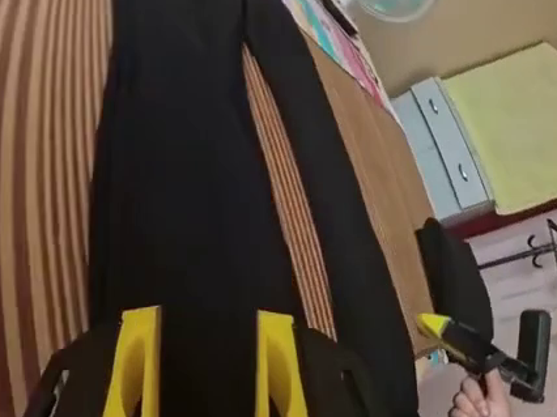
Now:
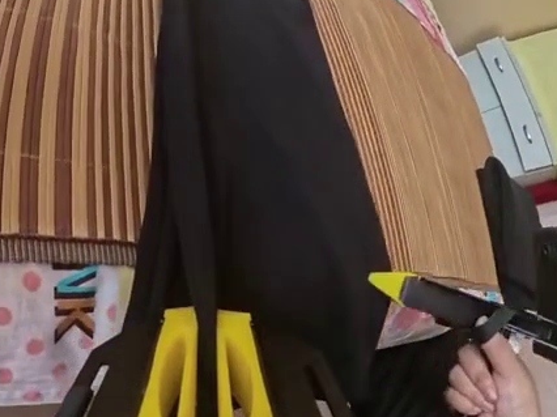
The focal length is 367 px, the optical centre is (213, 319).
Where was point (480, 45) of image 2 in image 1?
[414, 86]
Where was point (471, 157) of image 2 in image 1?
[409, 218]
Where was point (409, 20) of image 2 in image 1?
[348, 82]
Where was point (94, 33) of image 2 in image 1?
[32, 218]
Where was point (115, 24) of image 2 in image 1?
[54, 199]
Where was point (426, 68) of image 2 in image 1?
[366, 136]
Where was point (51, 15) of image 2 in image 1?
out of view
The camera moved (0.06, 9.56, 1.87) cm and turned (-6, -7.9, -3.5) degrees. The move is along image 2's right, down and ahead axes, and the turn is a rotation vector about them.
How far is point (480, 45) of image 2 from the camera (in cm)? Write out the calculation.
In image 1: (414, 86)
Lens distortion: too large to triangulate
Depth: about 151.2 cm
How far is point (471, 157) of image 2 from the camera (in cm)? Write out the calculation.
In image 1: (409, 218)
Lens distortion: too large to triangulate
Depth: about 76.4 cm
